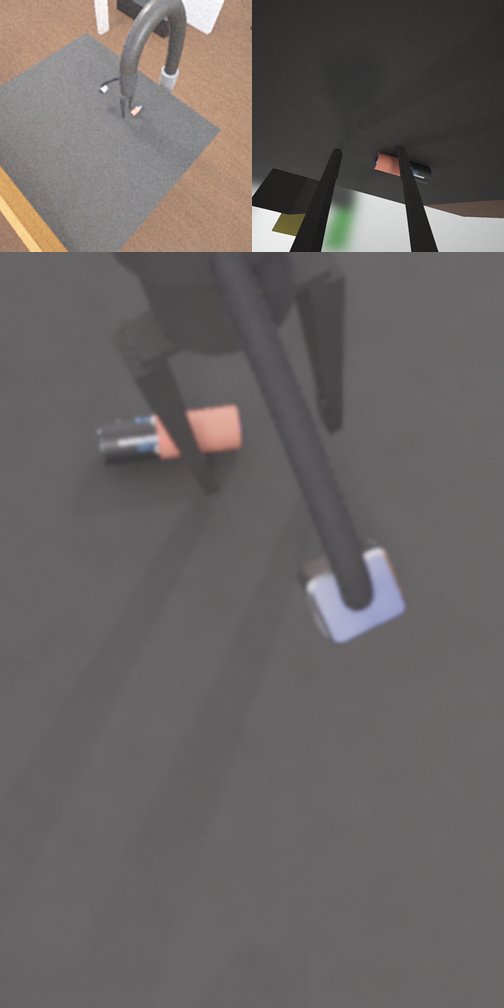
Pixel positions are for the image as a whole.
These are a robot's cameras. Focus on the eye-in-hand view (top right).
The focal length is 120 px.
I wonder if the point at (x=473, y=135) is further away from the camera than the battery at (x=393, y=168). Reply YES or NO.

NO

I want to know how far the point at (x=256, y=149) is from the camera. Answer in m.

0.270

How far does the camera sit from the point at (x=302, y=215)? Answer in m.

1.713

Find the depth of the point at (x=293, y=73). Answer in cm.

8.8

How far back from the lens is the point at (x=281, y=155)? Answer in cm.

27.0

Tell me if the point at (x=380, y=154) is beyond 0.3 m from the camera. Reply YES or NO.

NO

